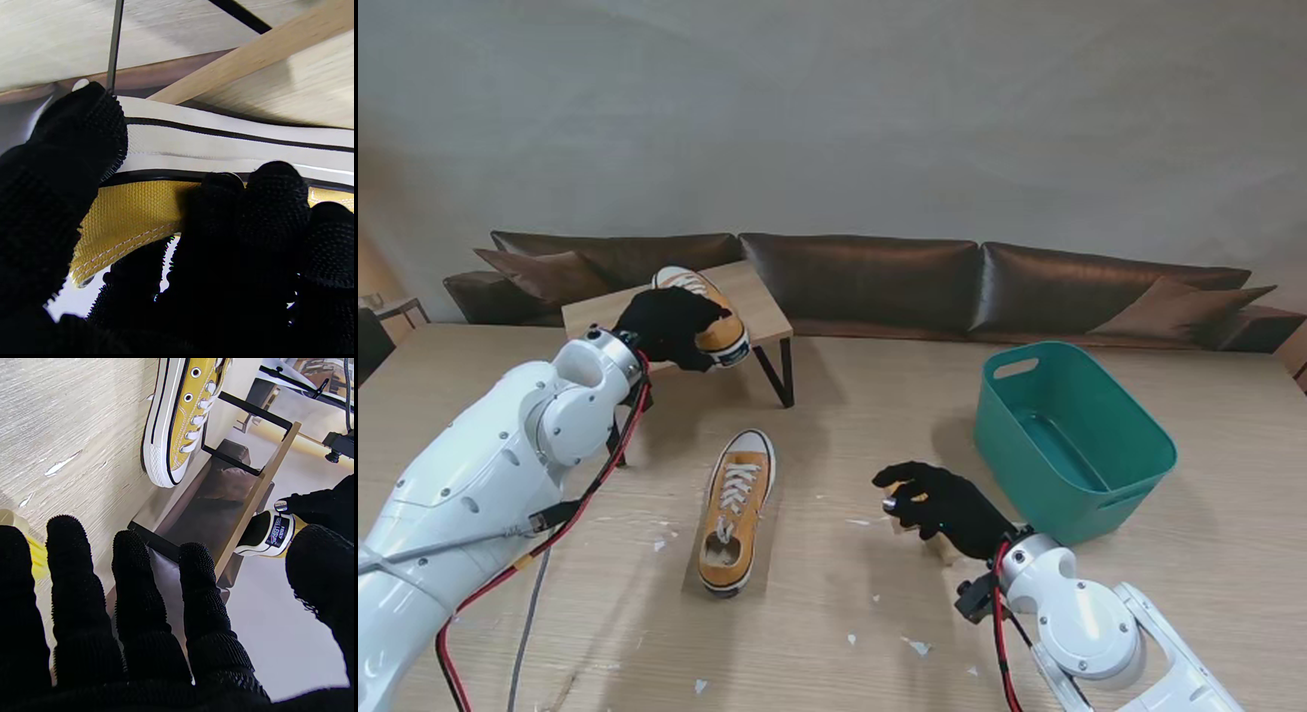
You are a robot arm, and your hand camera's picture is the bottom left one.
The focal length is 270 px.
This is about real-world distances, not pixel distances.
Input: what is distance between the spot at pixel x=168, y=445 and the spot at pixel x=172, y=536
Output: roughly 14.2 in
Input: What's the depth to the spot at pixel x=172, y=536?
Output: roughly 25.7 in
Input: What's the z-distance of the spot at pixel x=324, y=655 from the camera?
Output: roughly 22.1 in
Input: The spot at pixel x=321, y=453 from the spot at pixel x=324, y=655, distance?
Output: roughly 28.1 in
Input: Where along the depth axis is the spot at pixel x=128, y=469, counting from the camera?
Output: roughly 13.0 in
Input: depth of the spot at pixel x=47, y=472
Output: roughly 7.4 in
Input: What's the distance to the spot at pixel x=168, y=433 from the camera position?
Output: roughly 11.6 in
